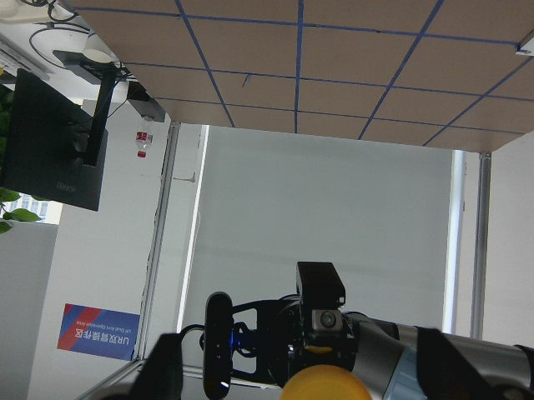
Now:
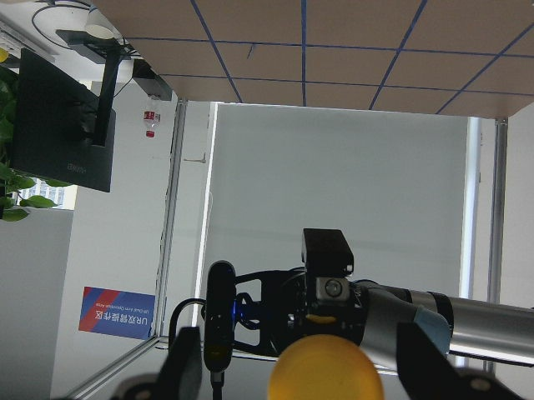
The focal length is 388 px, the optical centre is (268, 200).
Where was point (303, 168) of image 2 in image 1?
[292, 191]
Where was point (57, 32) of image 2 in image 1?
[54, 52]
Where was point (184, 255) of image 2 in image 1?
[170, 274]
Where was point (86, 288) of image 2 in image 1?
[67, 305]
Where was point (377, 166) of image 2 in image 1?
[365, 191]
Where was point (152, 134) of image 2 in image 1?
[143, 154]
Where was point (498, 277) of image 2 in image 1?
[481, 307]
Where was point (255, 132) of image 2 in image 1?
[246, 154]
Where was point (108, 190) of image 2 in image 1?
[96, 209]
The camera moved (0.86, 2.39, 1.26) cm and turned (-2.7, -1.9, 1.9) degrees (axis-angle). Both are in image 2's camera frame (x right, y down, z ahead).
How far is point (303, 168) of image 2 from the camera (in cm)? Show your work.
Same point in image 1: (292, 191)
Lens distortion: small
Without the rotation = (292, 191) rotated by (2.7, 1.9, -1.9) degrees = (304, 172)
Parallax in y = 172 − 168 = 4 px, too small to triangulate
Estimated depth ≈ 256.0 cm
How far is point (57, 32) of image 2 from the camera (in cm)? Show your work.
Same point in image 1: (54, 52)
Lens distortion: small
Without the rotation = (54, 52) rotated by (2.7, 1.9, -1.9) degrees = (62, 41)
Parallax in y = 41 − 32 = 9 px, too small to triangulate
Estimated depth ≈ 119.7 cm
